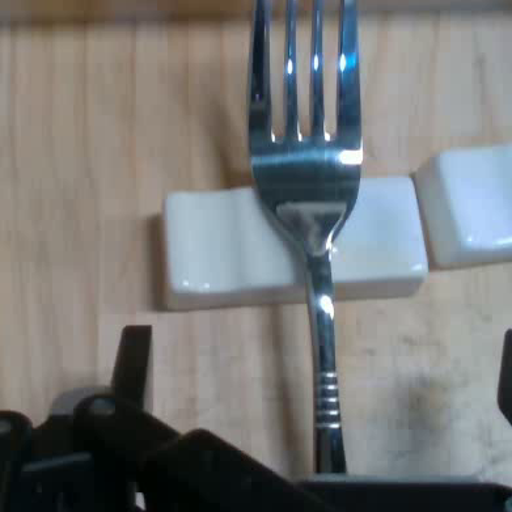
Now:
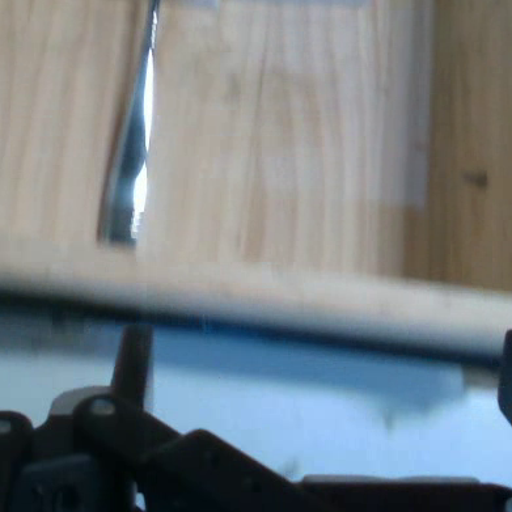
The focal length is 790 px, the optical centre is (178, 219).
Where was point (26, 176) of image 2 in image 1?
out of view
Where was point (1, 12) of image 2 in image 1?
[44, 380]
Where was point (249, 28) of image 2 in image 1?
[488, 317]
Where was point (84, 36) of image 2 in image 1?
[197, 395]
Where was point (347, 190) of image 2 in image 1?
out of view
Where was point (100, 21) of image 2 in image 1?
[219, 360]
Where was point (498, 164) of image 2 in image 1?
out of view
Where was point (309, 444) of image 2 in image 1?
out of view
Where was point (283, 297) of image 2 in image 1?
out of view
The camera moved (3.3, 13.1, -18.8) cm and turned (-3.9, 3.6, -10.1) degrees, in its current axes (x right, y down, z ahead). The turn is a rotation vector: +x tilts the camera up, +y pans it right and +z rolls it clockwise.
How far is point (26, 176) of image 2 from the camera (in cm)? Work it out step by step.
Same point in image 1: out of view, so can't triangulate
Depth ≈ 39.4 cm
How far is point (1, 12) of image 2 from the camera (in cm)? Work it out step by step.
Same point in image 1: (44, 380)
Lens distortion: small
With the camera's turn undone = (44, 380) rotated by (3.9, -3.6, 10.1) degrees = (-27, 296)
Parallax in y = 296 - 12 = 284 px
Pixels from centre = 296 - 219 = 77 px
Depth = (focal length * move down - pixels from centre * move ahead) / parallax = (790 * 13.1 - 77 * (-18.8)) / 284 = (10349 - (-1447.6)) / 284 = 11796.6 / 284 = 41.5 cm
